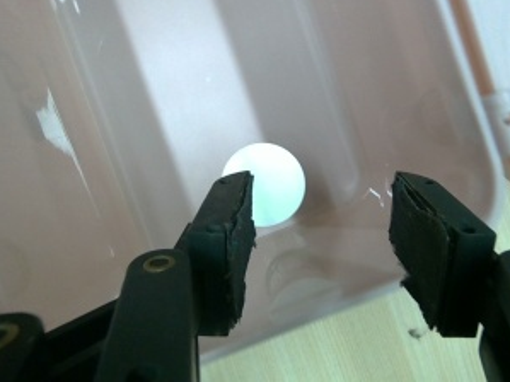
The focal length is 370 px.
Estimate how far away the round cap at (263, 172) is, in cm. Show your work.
Real size ≈ 3.8 cm
Edge pixels: (246, 146), (291, 215)
Size in the image = √((291 - 246)² + (215 - 146)²) = 82 px
Depth = focal length · real size / size in the image = 370 · 3.8 / 82 = 17.1 cm
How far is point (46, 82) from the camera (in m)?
0.218
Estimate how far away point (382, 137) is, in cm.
23.7
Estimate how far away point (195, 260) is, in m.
0.074
